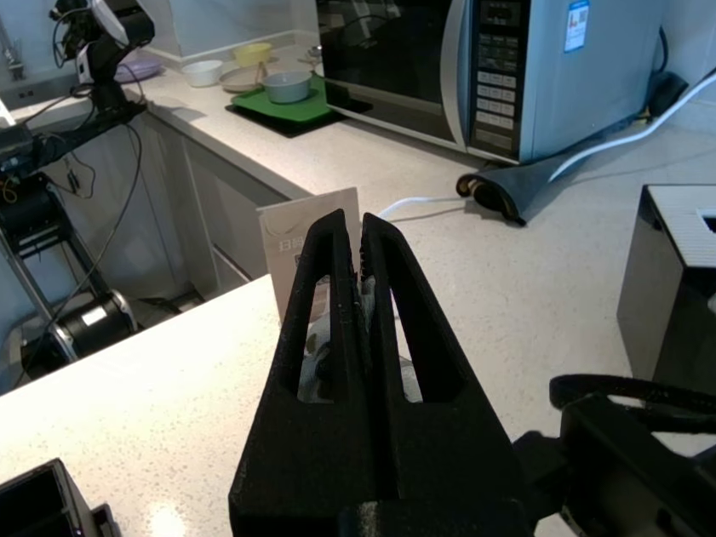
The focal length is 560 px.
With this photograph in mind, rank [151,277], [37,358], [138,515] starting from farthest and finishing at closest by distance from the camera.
[151,277], [37,358], [138,515]

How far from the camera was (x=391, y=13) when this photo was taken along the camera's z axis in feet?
2.89

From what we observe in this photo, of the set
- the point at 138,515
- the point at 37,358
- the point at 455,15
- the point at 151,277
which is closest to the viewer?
the point at 138,515

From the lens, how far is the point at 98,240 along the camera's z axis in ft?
5.30

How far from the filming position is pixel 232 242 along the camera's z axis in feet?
4.57

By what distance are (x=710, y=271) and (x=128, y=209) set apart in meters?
1.58

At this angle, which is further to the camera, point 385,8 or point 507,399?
point 385,8

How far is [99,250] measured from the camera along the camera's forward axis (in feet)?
5.33

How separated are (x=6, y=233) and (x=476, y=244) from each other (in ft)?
3.50

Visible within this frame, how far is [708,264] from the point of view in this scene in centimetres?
41.6

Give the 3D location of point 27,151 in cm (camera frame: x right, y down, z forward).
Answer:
(-70.6, -25.0, 112.0)

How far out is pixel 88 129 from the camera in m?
1.30

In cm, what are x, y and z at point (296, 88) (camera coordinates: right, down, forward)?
(-13.3, -39.2, 119.1)

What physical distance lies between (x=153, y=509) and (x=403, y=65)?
29.44 inches

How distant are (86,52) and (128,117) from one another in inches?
7.34

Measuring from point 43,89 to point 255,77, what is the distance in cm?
94.2

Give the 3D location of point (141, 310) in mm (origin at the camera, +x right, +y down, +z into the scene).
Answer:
(-668, 129, 1663)

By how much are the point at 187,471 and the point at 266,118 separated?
874mm

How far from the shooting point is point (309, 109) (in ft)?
3.78

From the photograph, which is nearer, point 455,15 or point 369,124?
point 455,15

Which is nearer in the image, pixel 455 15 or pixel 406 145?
pixel 455 15

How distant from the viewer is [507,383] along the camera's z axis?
1.754ft

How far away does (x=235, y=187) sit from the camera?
121.7 centimetres
